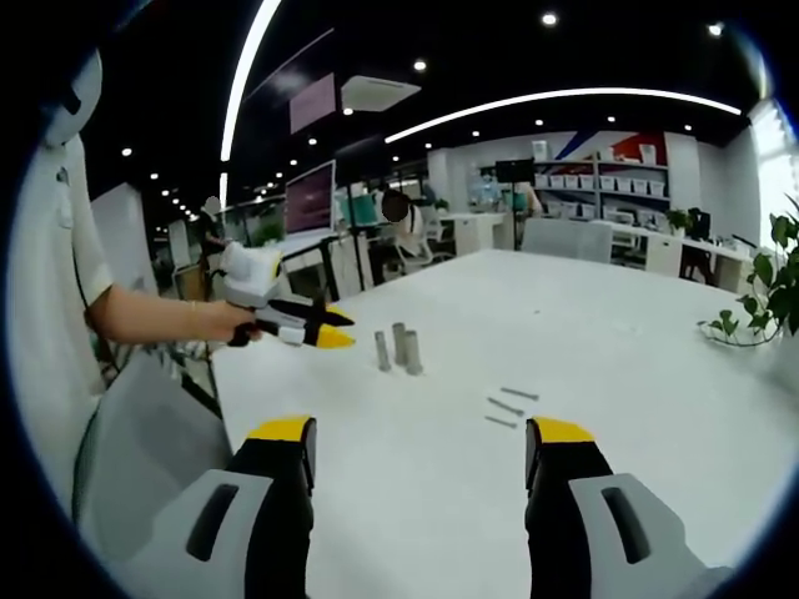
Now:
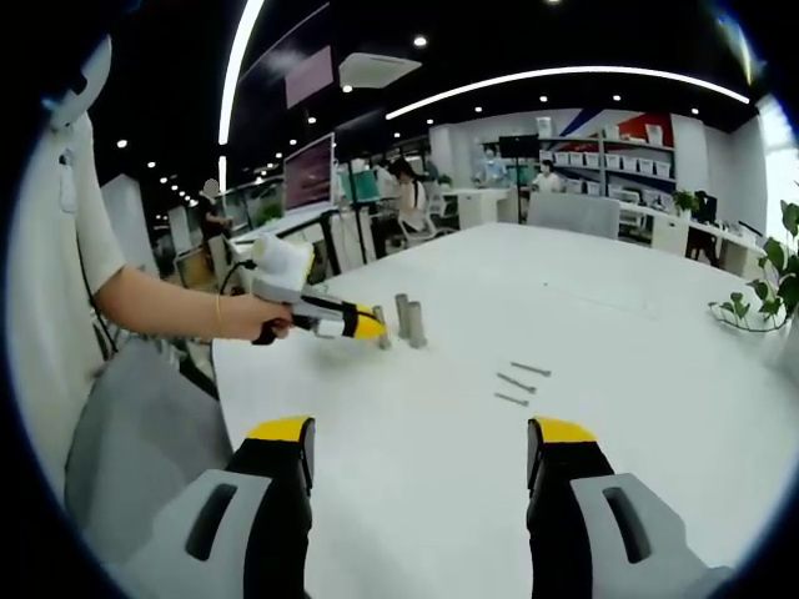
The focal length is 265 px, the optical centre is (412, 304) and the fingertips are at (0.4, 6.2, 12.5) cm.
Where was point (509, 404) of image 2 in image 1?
[499, 427]
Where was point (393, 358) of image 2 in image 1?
[390, 383]
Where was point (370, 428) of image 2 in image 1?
[368, 445]
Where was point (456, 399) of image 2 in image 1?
[449, 422]
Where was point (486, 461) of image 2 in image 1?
[477, 478]
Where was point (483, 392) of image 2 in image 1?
[475, 416]
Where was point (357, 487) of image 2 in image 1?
[356, 498]
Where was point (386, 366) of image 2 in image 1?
[383, 389]
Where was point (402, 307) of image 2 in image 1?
[399, 335]
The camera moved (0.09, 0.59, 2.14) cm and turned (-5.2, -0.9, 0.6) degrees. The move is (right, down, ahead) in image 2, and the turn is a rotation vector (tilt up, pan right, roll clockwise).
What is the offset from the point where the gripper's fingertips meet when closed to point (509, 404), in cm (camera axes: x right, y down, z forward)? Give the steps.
Match in image 1: (499, 427)
Lens distortion: too large to triangulate
Estimated depth: about 25.2 cm
Right of the camera: about 10.2 cm
Down from the camera: about 10.5 cm
Offset = (right, down, depth) - fingertips = (10.2, 10.5, 25.2) - (0.4, 6.2, 12.5) = (9.8, 4.3, 12.7) cm
Between the fingers? no
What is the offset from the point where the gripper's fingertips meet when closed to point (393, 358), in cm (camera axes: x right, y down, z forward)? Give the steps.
Match in image 1: (390, 383)
Lens distortion: small
Corrected for the turn = (390, 383) rotated by (5.2, 0.9, -0.6) degrees = (395, 358)
Disparity in x = 395 - 393 = 2 px, too small to triangulate
Estimated depth: about 35.4 cm
Right of the camera = (x - centre x) * depth / focal length = (393 - 412) * 35.4 / 265 = -2.5 cm
Down from the camera = (y - centre y) * depth / focal length = (358 - 304) * 35.4 / 265 = 7.2 cm
Offset = (right, down, depth) - fingertips = (-2.5, 7.2, 35.4) - (0.4, 6.2, 12.5) = (-2.9, 1.0, 22.9) cm
Between the fingers? no
